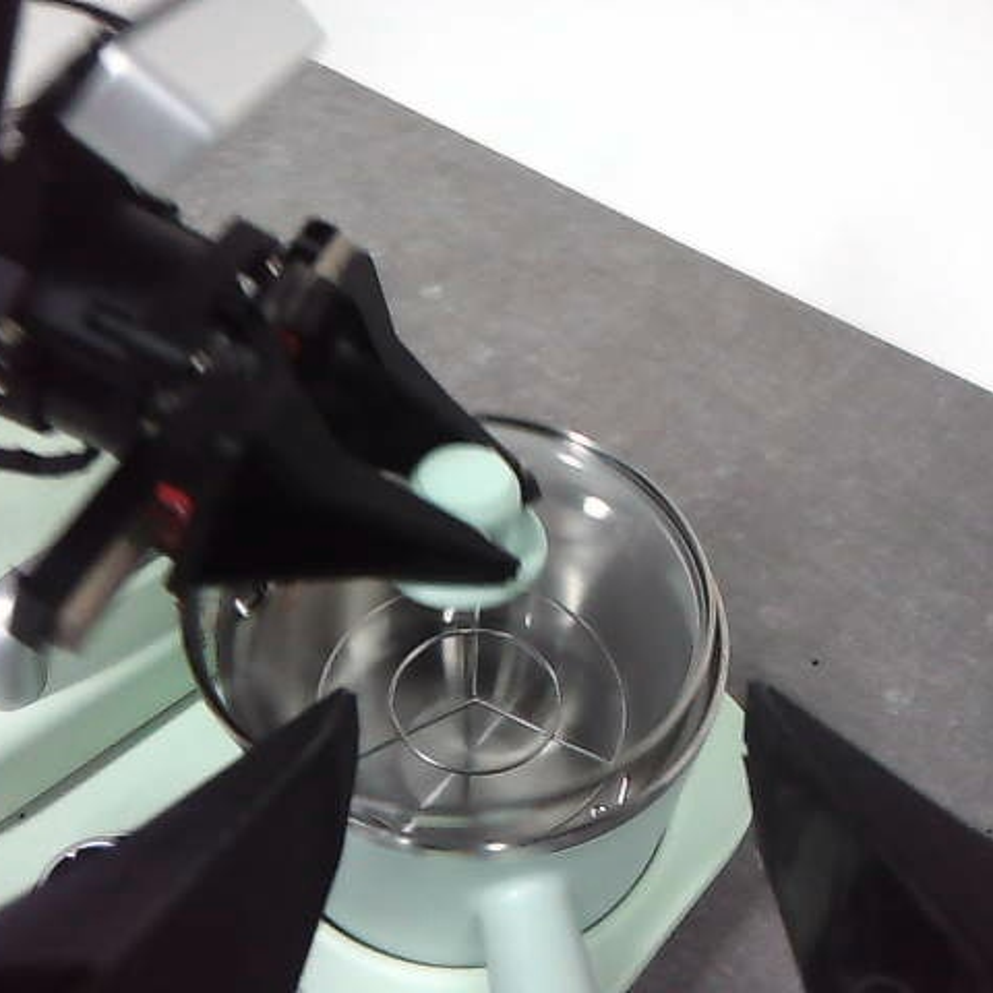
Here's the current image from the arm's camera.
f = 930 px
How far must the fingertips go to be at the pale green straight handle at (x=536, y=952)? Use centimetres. The fingertips are 15.2 cm from the pale green straight handle at (x=536, y=952).
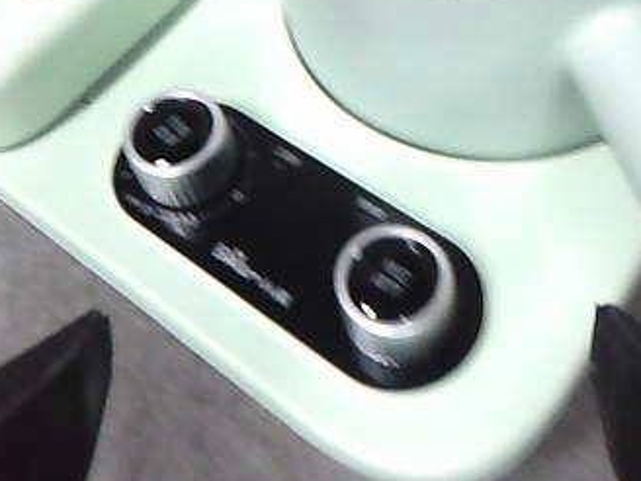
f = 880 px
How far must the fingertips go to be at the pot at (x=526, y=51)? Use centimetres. The fingertips are 13.3 cm from the pot at (x=526, y=51).
